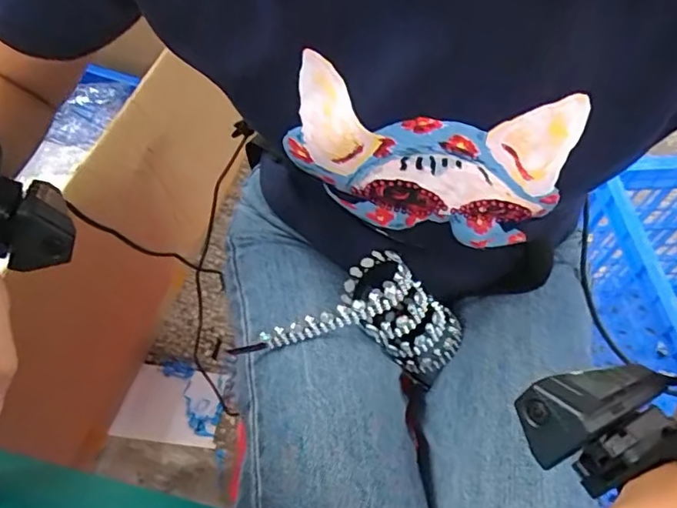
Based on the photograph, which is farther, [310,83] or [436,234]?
[436,234]

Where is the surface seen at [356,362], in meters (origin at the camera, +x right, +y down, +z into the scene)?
(0.013, 0.076, 0.381)

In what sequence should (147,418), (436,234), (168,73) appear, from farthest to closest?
(147,418) > (168,73) > (436,234)

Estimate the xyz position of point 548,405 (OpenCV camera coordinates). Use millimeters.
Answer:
(85, 61, 220)

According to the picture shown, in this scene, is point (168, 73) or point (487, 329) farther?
point (168, 73)

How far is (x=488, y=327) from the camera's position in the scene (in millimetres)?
419

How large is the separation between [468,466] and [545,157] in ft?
0.65

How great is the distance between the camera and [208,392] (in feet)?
3.08

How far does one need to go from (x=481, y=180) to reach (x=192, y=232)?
1.911ft

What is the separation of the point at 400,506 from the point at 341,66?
24.2 cm

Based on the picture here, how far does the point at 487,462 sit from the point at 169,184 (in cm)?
57.1

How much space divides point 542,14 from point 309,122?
12.9 centimetres

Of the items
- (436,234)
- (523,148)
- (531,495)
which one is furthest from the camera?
(436,234)

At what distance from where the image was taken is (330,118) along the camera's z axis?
285mm

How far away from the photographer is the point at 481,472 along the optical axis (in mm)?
337

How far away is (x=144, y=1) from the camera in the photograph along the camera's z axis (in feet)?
0.86

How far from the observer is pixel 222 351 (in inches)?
38.28

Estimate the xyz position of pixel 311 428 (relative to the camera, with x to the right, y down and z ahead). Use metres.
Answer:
(-0.017, 0.108, 0.338)

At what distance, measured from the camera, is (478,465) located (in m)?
0.34

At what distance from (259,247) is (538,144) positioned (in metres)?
0.27

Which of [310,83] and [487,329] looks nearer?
[310,83]

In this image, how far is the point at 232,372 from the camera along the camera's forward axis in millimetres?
969

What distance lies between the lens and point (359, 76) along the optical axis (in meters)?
0.27
